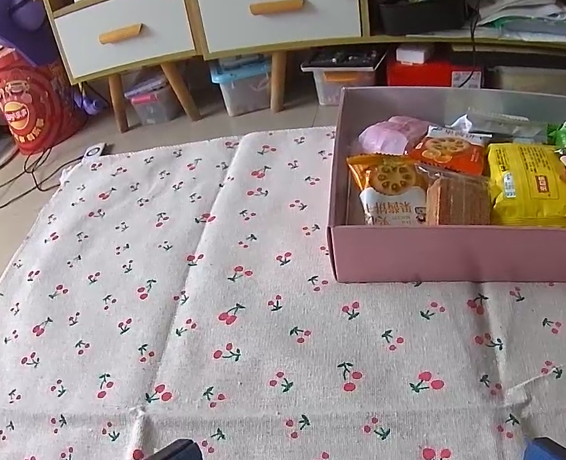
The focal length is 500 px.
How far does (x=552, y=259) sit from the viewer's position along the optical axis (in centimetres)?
26.9

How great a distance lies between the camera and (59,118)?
4.510 feet

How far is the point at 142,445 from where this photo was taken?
0.24 metres

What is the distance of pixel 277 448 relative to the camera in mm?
231

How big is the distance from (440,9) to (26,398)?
1.03m

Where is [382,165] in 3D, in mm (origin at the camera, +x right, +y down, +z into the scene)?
(62, -42, 312)

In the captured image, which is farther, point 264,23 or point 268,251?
point 264,23

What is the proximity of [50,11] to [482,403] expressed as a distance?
51.08 inches

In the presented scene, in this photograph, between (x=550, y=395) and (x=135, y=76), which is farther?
(x=135, y=76)

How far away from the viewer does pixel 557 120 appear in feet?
1.31

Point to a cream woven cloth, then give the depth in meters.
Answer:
(301, 301), 0.303 meters

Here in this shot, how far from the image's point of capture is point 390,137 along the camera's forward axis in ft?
1.15

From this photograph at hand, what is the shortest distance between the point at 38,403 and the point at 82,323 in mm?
66

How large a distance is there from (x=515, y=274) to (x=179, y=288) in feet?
0.72

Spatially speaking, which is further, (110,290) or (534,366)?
(110,290)

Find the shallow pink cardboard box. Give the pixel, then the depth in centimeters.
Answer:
(514, 259), 27.5 centimeters

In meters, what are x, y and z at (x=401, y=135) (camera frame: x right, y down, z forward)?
(0.083, -0.070, 0.349)

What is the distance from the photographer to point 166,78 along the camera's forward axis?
1.25m

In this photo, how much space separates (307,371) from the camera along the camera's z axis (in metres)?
0.26
